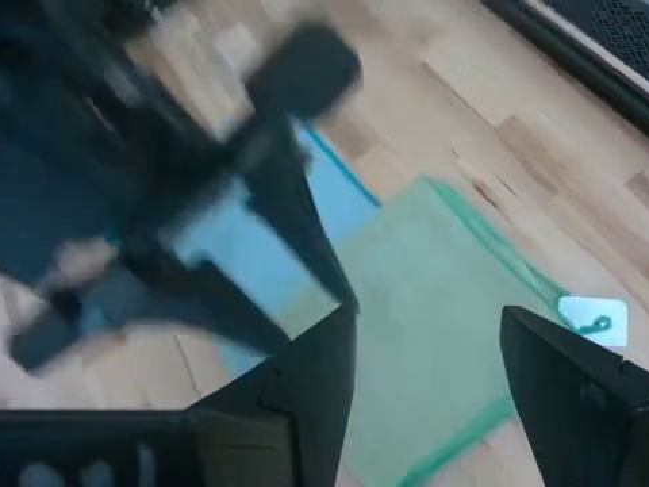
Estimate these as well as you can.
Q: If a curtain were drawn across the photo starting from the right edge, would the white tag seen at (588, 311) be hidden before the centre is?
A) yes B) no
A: A
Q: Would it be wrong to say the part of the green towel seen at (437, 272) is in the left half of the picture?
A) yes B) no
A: A
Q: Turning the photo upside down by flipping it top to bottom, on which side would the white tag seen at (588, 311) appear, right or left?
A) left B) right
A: B
